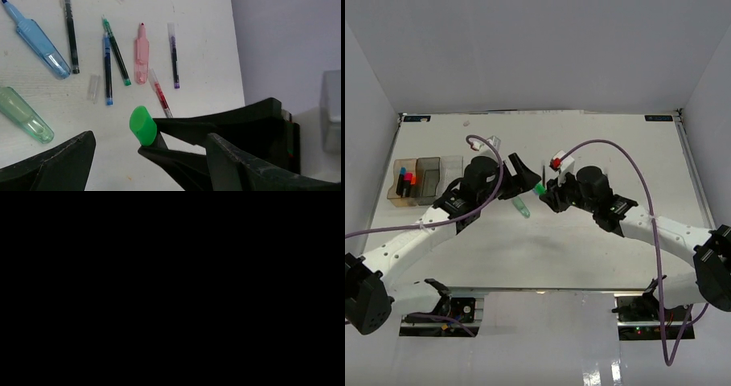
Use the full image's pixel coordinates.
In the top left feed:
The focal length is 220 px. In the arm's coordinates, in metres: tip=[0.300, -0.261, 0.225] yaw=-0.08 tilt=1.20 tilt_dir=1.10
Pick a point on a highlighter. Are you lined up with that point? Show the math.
Highlighter: pixel (141, 126)
Going straight down, the gripper lands at: (49, 141)
Error right in the image ≈ 0.022 m
Error up in the image ≈ 0.011 m
Image right, in the arm's axes = (cos(yaw), sin(yaw)) = (cos(-0.08), sin(-0.08)) = (0.997, -0.080)
Image up, in the arm's axes = (-sin(yaw), cos(yaw)) = (0.080, 0.997)
Move = error right * image right + error up * image up = 0.022 * (0.997, -0.080) + 0.011 * (0.080, 0.997) = (0.023, 0.009) m
Goal = tip + move = (0.300, -0.261) + (0.023, 0.009) = (0.323, -0.252) m
Length of the move = sqrt(0.023^2 + 0.009^2) = 0.025 m
Lined up (within 0.02 m)? 0.025 >= 0.02, so no
